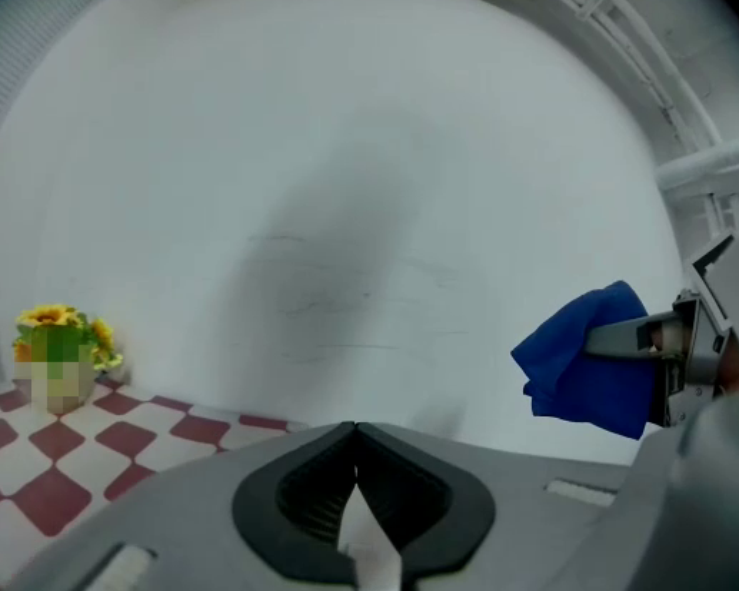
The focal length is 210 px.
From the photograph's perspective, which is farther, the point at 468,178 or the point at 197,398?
the point at 468,178

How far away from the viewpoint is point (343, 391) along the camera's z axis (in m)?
0.332

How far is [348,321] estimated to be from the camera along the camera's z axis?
0.340 meters

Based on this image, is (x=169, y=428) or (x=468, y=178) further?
(x=468, y=178)

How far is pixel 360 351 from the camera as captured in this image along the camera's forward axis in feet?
1.115

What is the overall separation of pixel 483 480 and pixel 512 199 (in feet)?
1.638

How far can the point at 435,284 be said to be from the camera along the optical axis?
0.361 metres

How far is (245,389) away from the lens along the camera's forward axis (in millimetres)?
310

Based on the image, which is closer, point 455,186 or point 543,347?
point 543,347

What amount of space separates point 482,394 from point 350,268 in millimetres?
337

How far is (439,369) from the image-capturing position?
354mm

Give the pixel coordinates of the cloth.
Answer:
(592,388)

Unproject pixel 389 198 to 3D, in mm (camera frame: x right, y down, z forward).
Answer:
(35, -166, 357)

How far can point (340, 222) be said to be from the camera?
0.345 m

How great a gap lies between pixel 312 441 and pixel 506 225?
0.472m

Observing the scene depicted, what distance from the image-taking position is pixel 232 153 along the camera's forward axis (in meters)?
0.324

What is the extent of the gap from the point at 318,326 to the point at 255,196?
0.247 m

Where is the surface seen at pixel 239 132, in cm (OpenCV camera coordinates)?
(-24.2, -32.3, 32.7)
